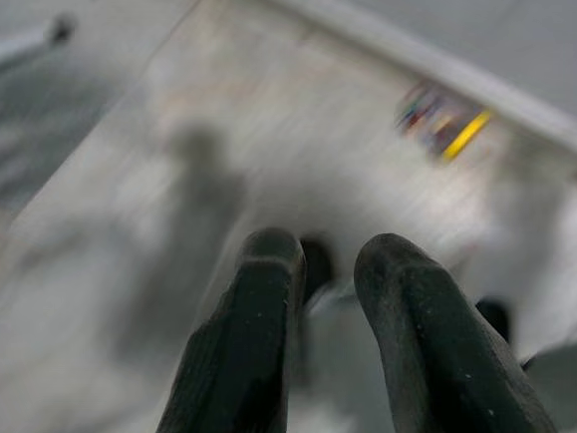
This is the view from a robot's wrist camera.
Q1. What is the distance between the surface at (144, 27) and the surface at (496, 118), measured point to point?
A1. About 578 mm, straight-line.

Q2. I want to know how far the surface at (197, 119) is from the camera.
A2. 659 mm from the camera.

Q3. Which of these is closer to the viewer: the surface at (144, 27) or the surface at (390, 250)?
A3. It looks like the surface at (390, 250) is nearer.

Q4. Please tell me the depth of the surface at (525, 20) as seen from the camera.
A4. Maybe 422 mm.

